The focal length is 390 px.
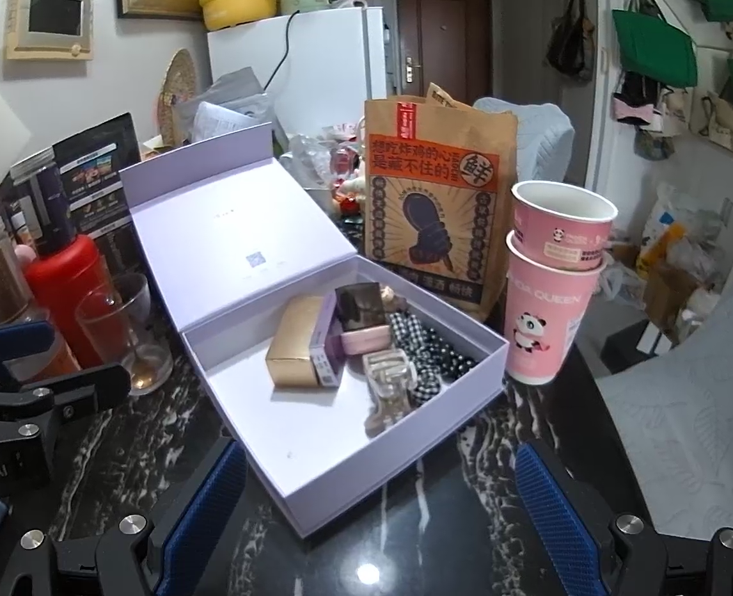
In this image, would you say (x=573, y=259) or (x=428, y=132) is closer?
(x=573, y=259)

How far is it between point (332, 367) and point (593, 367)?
4.251ft

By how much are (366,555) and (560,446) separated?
0.18 m

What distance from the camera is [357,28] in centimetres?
91.3

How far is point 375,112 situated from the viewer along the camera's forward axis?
367 millimetres

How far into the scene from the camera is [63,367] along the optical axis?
0.33 meters

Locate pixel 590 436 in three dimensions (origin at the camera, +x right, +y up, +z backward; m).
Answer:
(0.196, -0.118, -0.289)

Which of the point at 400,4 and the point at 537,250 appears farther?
the point at 400,4

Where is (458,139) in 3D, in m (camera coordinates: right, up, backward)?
(0.084, 0.149, -0.340)

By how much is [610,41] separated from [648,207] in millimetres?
946

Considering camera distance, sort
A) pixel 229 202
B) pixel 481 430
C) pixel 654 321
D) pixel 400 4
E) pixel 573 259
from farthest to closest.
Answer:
1. pixel 400 4
2. pixel 654 321
3. pixel 229 202
4. pixel 481 430
5. pixel 573 259

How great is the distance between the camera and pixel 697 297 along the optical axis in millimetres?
1166

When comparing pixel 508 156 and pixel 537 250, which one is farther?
pixel 508 156

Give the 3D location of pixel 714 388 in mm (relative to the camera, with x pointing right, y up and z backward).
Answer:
(652, -152, -510)

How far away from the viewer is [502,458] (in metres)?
0.28

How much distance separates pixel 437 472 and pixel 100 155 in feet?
1.77

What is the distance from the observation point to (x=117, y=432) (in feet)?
1.07

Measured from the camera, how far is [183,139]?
0.69 metres

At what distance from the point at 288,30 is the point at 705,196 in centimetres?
211.5

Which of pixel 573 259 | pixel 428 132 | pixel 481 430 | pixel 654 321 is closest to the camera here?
pixel 573 259

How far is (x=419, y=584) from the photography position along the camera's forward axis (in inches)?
8.12

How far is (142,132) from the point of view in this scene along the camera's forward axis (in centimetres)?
80.0

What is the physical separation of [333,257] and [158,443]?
27.6cm
